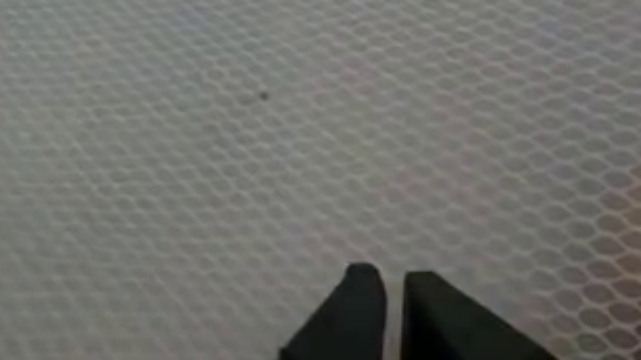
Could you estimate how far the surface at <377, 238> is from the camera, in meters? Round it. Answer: 0.13 m
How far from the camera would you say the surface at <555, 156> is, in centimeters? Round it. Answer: 13 cm
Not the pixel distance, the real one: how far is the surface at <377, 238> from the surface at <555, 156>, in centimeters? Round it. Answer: 4 cm
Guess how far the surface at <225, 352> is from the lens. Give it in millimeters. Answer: 124 mm
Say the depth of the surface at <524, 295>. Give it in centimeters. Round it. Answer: 12 cm
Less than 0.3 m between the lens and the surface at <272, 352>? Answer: yes
